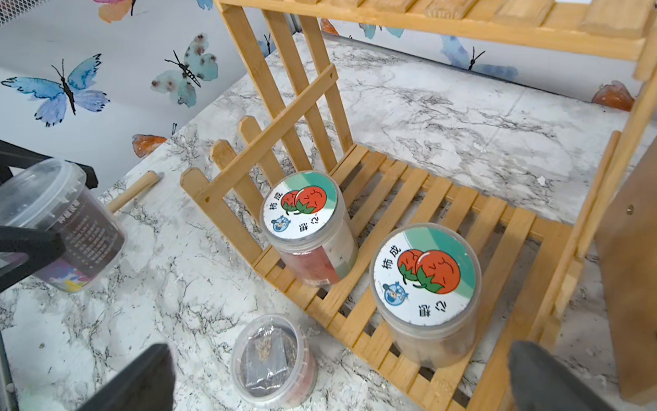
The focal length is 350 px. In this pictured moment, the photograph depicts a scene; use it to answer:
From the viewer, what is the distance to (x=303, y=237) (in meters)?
0.323

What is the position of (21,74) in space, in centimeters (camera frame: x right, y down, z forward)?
(-48.1, -19.3, 53.6)

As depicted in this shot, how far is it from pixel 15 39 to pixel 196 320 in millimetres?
487

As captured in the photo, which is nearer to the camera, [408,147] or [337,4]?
[337,4]

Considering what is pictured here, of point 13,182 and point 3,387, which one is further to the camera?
point 3,387

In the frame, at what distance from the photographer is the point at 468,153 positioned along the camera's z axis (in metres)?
0.457

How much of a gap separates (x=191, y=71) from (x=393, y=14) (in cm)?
65.3

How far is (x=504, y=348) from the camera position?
31.2cm

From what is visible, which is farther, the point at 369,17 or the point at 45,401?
the point at 45,401

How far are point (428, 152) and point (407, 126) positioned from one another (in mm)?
61

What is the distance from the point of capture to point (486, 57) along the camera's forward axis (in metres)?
0.528

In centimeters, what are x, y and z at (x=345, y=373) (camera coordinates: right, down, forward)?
(1.7, 14.9, 35.6)

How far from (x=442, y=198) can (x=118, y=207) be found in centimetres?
48.8

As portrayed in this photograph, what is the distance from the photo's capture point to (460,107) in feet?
1.660

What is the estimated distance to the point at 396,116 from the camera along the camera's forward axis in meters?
0.533

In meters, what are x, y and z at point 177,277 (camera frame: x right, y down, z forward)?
(-0.199, 0.085, 0.476)

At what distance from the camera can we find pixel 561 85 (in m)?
0.476

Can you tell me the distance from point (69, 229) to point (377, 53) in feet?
1.864

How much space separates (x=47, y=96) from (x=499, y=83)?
2.390 ft

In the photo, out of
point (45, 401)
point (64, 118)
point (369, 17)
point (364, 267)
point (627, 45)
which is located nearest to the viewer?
point (627, 45)

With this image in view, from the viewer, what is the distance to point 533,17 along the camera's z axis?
135 mm

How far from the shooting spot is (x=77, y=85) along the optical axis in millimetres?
591

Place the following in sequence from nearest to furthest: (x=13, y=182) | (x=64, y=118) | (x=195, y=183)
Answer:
(x=13, y=182) < (x=195, y=183) < (x=64, y=118)
